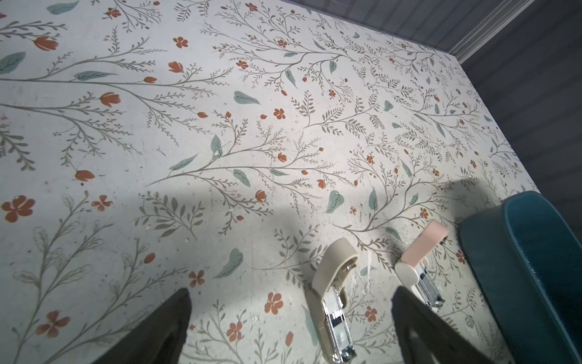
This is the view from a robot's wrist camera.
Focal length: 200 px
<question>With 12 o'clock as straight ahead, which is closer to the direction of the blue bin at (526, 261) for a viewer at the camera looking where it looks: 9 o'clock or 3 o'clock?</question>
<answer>3 o'clock.</answer>
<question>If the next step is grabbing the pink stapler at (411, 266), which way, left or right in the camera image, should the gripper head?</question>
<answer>Right.</answer>
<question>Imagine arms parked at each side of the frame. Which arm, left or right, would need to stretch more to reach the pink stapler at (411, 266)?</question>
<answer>Left.</answer>
